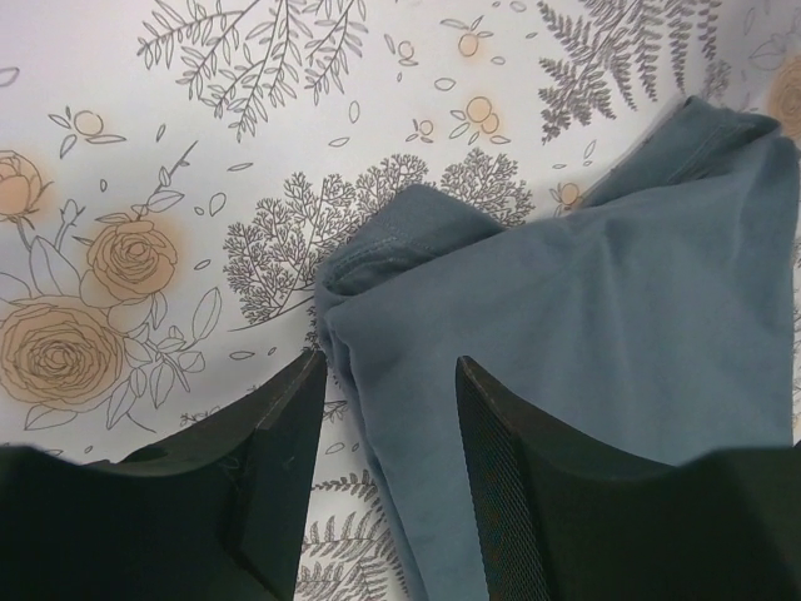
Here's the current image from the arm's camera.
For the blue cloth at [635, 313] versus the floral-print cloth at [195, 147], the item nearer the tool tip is the floral-print cloth.
